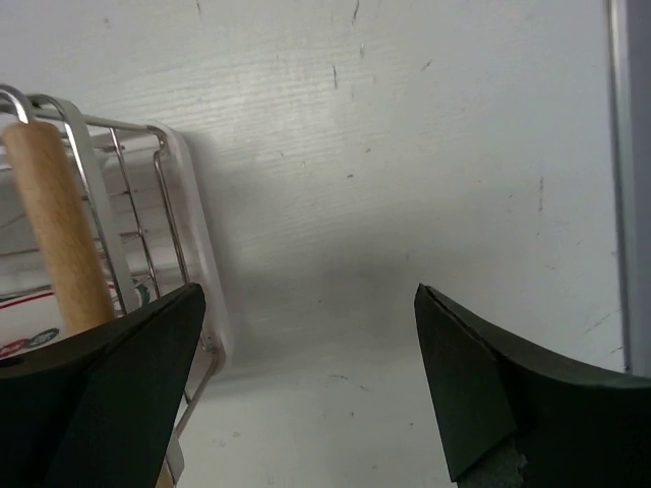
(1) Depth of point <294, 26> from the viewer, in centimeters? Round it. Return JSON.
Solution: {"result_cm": 27}
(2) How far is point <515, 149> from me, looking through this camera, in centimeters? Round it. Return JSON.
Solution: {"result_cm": 29}
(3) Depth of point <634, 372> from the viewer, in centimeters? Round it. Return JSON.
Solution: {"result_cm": 33}
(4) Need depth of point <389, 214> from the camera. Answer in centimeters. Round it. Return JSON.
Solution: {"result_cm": 30}
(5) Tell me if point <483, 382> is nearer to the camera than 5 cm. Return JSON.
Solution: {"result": false}
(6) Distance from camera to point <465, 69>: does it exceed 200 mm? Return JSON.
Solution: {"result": true}
